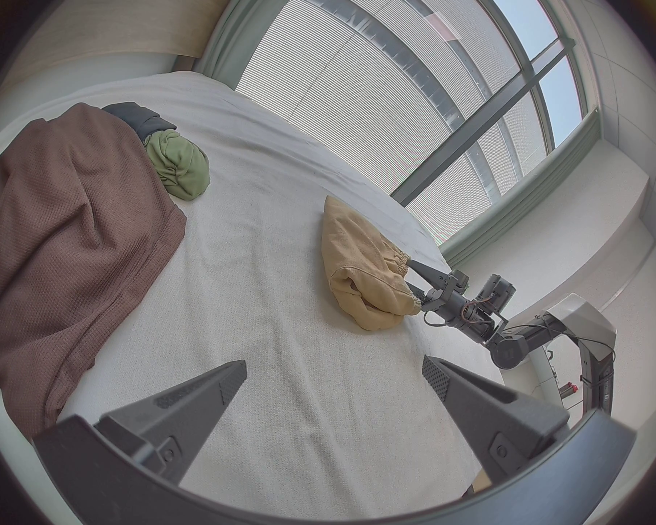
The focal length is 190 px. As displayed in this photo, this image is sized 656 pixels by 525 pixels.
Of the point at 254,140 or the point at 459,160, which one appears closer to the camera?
the point at 254,140

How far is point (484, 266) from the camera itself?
1610mm

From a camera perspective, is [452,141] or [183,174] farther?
[452,141]

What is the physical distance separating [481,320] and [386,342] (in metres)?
0.187

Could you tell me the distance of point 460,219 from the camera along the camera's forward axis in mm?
1500

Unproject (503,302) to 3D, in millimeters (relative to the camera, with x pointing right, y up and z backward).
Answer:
(302, -67, -246)

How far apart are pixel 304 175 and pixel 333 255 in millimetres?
327

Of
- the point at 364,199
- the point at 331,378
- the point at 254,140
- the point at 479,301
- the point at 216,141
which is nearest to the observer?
the point at 331,378

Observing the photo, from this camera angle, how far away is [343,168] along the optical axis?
2.813ft

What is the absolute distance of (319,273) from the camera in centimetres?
29.7

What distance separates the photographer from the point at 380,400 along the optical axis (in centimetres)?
21.6

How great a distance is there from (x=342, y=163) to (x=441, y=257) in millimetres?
891

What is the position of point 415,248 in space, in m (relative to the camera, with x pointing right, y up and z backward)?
(0.385, 0.065, -0.783)

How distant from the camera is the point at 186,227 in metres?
0.197

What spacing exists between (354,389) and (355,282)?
13.9 centimetres

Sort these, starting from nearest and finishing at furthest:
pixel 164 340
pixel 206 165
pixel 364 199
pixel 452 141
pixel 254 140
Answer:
pixel 164 340, pixel 206 165, pixel 254 140, pixel 364 199, pixel 452 141

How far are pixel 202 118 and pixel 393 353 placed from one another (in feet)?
2.195

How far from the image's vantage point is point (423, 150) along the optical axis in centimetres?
118.4

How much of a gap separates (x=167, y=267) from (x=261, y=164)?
32.0cm

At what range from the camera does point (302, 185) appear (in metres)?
0.440

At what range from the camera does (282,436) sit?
12.9cm

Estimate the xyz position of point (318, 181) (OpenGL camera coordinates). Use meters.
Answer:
(-0.028, 0.233, -0.521)

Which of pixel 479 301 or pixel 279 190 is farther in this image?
pixel 279 190
